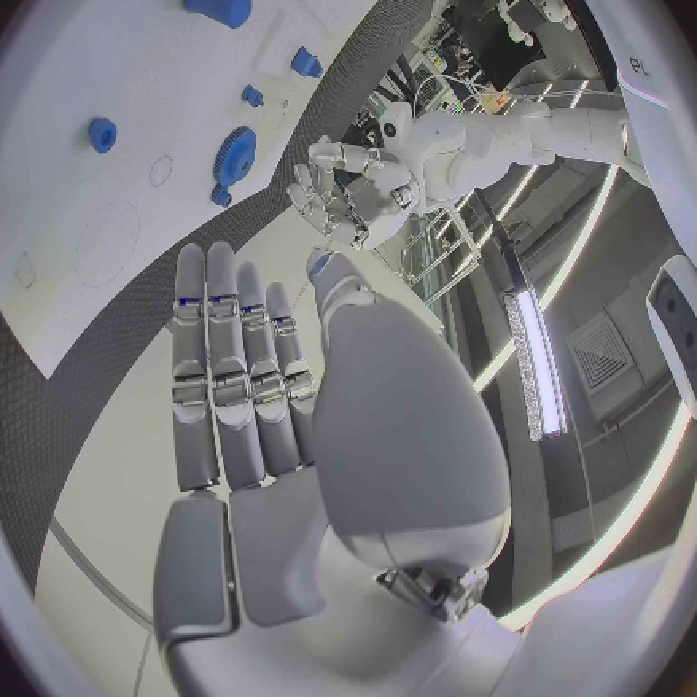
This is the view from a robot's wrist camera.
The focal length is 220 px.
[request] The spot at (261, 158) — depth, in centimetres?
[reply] Approximately 24.8 centimetres.
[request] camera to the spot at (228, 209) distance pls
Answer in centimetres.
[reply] Its depth is about 26.0 centimetres.
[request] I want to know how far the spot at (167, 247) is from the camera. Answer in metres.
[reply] 0.173 metres, roughly.
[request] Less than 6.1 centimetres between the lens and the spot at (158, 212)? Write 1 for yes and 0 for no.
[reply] 0
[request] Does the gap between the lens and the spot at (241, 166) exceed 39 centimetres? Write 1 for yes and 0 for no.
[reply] 0
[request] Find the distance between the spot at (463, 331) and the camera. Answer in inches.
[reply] 100.5 inches.
